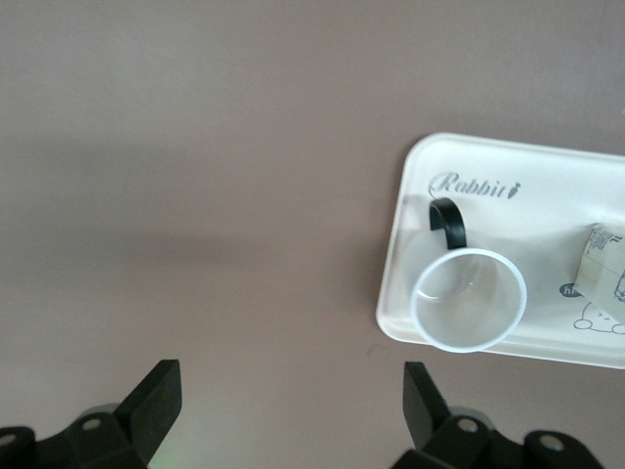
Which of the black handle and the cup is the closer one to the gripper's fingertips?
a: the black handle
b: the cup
a

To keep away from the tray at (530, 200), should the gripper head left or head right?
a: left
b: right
a

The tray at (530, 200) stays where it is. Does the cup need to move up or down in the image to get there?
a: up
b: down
a

